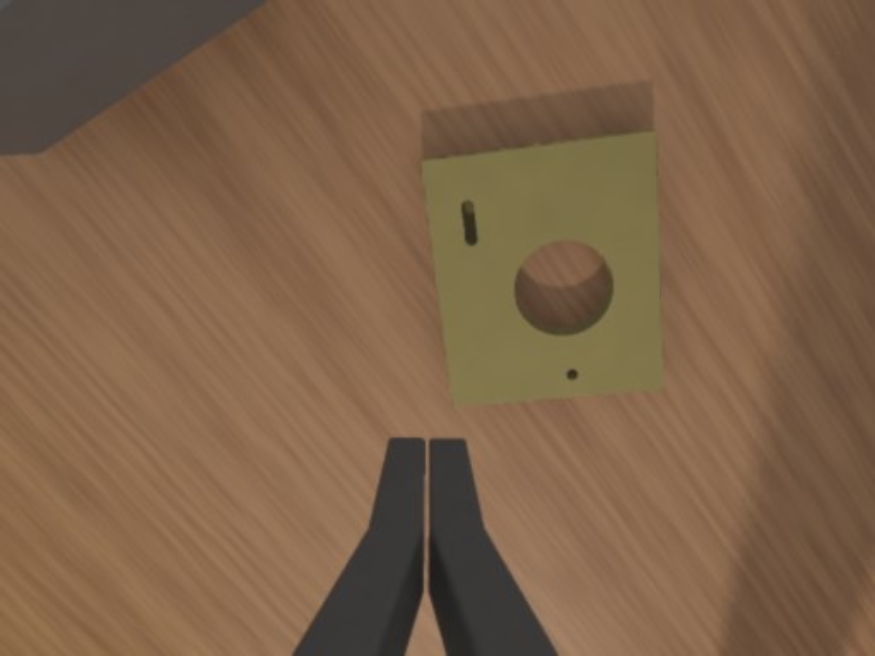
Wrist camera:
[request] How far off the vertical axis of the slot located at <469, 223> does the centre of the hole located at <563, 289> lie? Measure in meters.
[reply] 0.047
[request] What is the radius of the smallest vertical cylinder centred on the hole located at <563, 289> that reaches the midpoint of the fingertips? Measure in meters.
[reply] 0.045
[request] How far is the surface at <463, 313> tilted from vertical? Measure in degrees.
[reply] 90
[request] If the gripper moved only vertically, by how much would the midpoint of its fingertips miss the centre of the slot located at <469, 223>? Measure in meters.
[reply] 0.034
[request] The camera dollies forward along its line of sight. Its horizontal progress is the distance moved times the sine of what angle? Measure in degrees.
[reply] 18
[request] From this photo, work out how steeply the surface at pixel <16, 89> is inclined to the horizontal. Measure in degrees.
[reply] 90
